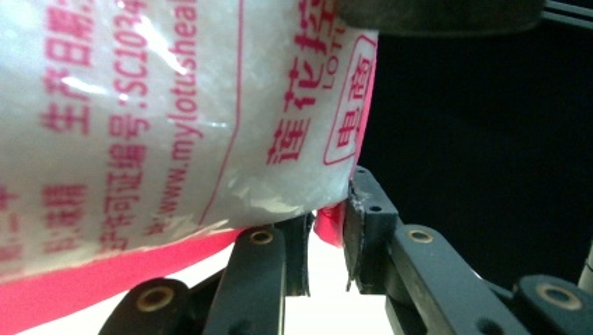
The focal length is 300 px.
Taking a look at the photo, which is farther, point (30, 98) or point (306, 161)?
point (306, 161)

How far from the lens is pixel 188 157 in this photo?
0.051 metres

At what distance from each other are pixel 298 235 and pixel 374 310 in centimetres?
14.5

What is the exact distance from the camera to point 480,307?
0.051 m

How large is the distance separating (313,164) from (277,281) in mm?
27

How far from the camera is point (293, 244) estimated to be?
0.080 m

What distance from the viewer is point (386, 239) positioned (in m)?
0.078

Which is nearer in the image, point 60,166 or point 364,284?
point 60,166

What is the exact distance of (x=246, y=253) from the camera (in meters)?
0.067

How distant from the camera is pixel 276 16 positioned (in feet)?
0.158

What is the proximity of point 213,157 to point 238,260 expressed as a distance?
0.080 ft

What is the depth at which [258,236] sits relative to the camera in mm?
75

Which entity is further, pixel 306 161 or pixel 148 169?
pixel 306 161

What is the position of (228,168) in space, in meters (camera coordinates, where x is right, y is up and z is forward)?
(-0.013, 0.000, 0.058)

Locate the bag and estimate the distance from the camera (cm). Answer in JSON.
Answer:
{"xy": [153, 110], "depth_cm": 4.6}

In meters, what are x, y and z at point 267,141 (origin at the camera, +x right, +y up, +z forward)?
(-0.005, 0.005, 0.060)

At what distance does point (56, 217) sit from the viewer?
46mm

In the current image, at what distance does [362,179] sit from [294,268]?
36 millimetres
